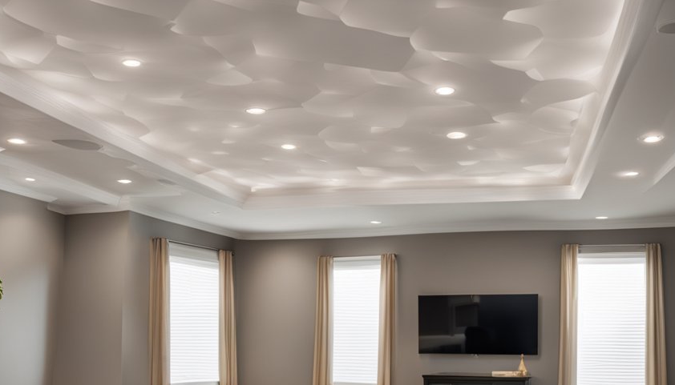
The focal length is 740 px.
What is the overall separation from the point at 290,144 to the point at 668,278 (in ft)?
16.5

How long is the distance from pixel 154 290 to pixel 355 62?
498cm

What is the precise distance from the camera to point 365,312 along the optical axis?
9.70m

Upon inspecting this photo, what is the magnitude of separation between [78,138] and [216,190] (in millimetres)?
2315

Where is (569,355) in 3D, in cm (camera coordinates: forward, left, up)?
(872, -270, -192)

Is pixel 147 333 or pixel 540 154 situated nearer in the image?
pixel 540 154

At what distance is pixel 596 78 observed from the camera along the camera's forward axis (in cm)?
489

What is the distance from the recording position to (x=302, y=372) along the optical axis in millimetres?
9762

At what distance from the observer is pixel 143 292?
8.34 metres

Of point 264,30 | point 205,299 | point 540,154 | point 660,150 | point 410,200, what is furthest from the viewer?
point 205,299

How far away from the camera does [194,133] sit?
6.03m

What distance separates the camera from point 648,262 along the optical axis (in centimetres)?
875

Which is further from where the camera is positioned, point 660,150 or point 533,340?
point 533,340

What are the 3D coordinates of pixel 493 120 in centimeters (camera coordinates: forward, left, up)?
(577, -118, 55)

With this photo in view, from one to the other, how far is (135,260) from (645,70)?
5917 millimetres

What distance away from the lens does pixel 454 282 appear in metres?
9.42

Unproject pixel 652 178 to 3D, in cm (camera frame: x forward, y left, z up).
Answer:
(680, -280, 11)

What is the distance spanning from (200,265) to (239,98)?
476 centimetres

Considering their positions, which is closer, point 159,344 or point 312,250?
point 159,344

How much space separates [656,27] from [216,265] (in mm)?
7298

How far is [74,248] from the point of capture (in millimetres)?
8305

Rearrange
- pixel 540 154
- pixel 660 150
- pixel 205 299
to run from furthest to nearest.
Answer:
pixel 205 299, pixel 540 154, pixel 660 150

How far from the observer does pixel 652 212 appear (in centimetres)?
840
